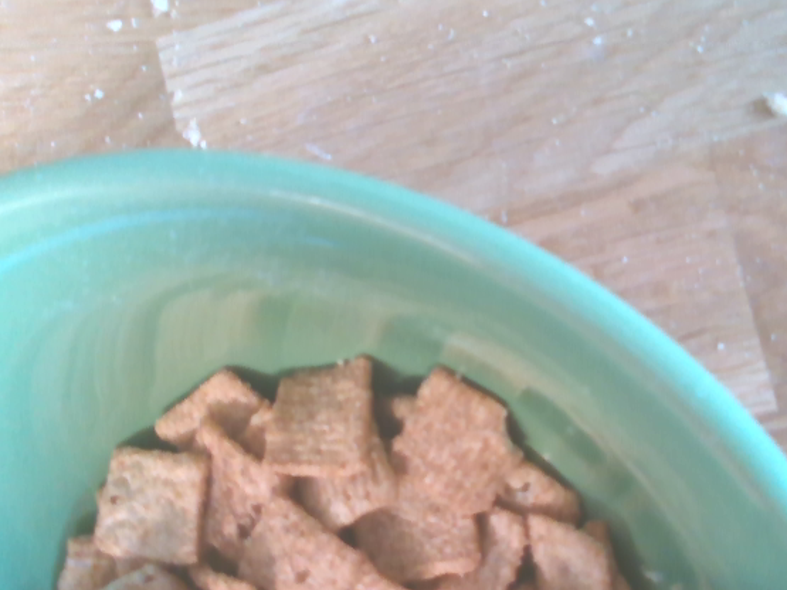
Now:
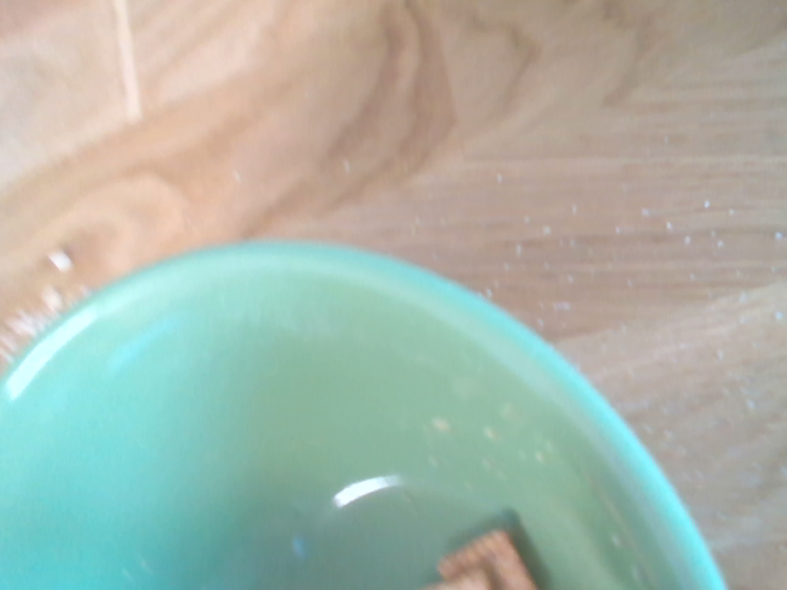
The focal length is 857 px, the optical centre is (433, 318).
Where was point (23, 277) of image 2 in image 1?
out of view
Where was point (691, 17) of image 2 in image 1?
out of view
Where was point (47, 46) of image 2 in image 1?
out of view
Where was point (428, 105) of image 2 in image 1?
out of view
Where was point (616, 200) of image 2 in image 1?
out of view
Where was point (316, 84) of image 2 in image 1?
out of view
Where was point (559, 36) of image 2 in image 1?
out of view
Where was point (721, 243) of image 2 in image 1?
out of view
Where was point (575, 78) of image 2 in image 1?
out of view
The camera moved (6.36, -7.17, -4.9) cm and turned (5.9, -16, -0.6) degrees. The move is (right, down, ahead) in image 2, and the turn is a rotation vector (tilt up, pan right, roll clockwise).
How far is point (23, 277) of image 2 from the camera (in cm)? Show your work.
In image 1: out of view, so can't triangulate
Depth by eye ≈ 27.1 cm
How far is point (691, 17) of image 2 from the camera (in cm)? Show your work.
In image 1: out of view, so can't triangulate
Depth by eye ≈ 18.8 cm
